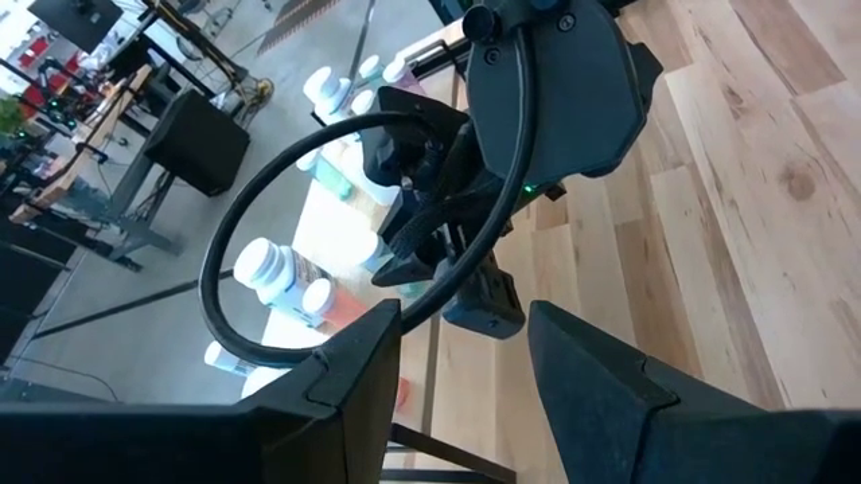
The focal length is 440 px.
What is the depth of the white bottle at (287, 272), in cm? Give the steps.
Physical size ≈ 4.6 cm
Endpoints: (271, 306), (297, 254)
Apparent size = √((297 - 271)² + (306 - 254)²) = 58 px
Depth = focal length × physical size / apparent size = 440 × 4.6 / 58 = 34.9 cm
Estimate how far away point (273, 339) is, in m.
0.41
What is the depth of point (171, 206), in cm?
361.0
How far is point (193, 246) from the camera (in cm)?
296.2
